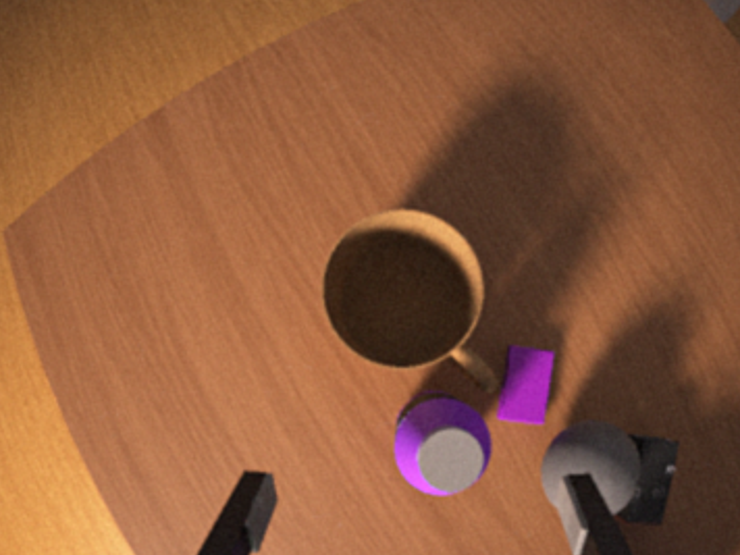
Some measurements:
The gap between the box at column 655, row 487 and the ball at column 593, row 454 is 0.008 metres.
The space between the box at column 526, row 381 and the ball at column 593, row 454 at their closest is 0.012 metres.
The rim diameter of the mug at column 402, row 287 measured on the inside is 0.083 metres.
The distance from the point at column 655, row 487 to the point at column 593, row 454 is 0.082 metres.
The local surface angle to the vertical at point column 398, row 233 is 1°.
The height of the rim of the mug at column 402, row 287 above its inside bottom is 0.075 metres.
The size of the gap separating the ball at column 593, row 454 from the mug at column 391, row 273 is 0.055 metres.
